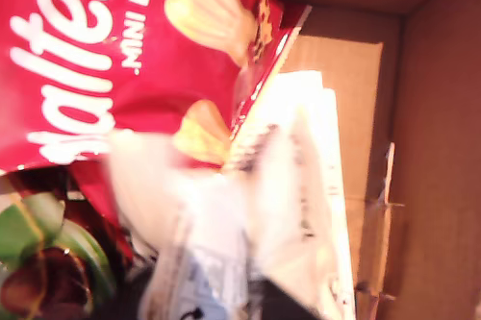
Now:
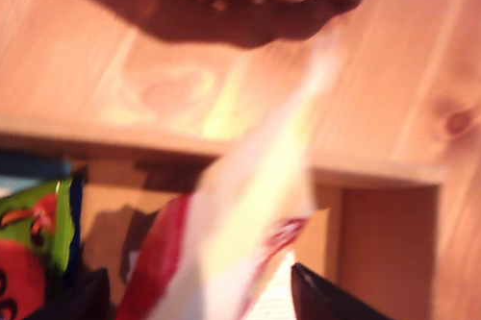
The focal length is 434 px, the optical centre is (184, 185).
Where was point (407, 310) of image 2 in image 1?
[471, 116]
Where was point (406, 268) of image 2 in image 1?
[471, 63]
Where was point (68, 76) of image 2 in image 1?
out of view
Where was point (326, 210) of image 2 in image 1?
[379, 46]
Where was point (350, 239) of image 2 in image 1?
[407, 77]
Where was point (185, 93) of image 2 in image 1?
out of view
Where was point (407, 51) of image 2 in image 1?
out of view
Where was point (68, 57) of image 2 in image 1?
out of view
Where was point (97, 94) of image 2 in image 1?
out of view
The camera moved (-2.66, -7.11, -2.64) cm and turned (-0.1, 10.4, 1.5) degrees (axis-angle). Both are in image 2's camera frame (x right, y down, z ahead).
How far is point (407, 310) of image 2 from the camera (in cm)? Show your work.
Match in image 1: (471, 116)
Lens distortion: small
Without the rotation = (471, 116) rotated by (0.1, -10.4, -1.5) degrees = (367, 116)
Shift in y = 116 - 310 = -194 px
Pixels from centre = 116 - 185 = -69 px
Depth = (focal length × move down - pixels from centre × move ahead) / shift = (434 × (-7.11) - (-69) × (-2.64)) / (-194) = (-3085.74 - 182.16) / (-194) = -3267.9 / (-194) = 16.8 cm
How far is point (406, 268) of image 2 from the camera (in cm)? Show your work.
Match in image 1: (471, 63)
Lens distortion: small
Without the rotation = (471, 63) rotated by (0.1, -10.4, -1.5) degrees = (366, 68)
Shift in y = 68 - 268 = -200 px
Pixels from centre = 68 - 185 = -117 px
Depth = (focal length × move down - pixels from centre × move ahead) / shift = (434 × (-7.11) - (-117) × (-2.64)) / (-200) = (-3085.74 - 308.88) / (-200) = -3394.62 / (-200) = 17.0 cm
